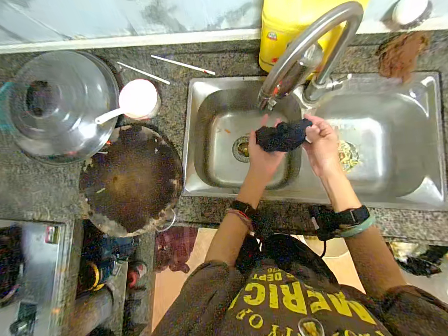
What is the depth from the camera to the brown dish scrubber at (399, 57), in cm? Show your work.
Edge pixels: (377, 49), (427, 49)
Physical span across the view ≈ 14.9 cm
Span in pixels = 427 − 377 = 50 px
Focal length ≈ 190 px
Depth = focal length × physical span ÷ span in pixels = 190 × 14.9 ÷ 50 = 56.6 cm
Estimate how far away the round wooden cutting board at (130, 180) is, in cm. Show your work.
Edge pixels: (132, 123), (132, 236)
Physical span across the view ≈ 36.6 cm
Span in pixels = 236 − 123 = 113 px
Depth = focal length × physical span ÷ span in pixels = 190 × 36.6 ÷ 113 = 61.5 cm
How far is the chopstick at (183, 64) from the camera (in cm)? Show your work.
Edge pixels: (150, 55), (216, 74)
Physical span across the view ≈ 23.5 cm
Span in pixels = √((216 − 150)² + (74 − 55)²) = 69 px
Depth = focal length × physical span ÷ span in pixels = 190 × 23.5 ÷ 69 = 64.7 cm
